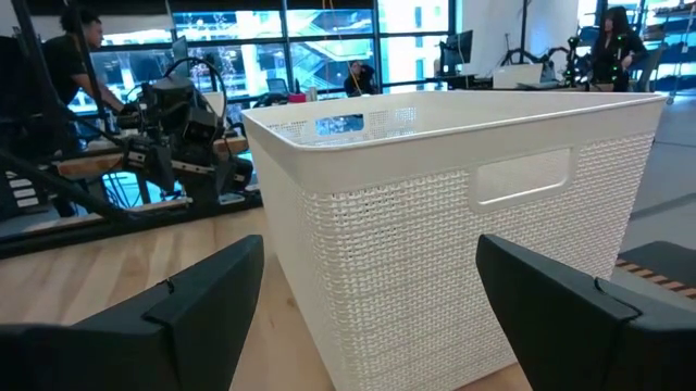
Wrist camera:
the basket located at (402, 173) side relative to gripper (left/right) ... right
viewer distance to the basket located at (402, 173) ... 199 mm
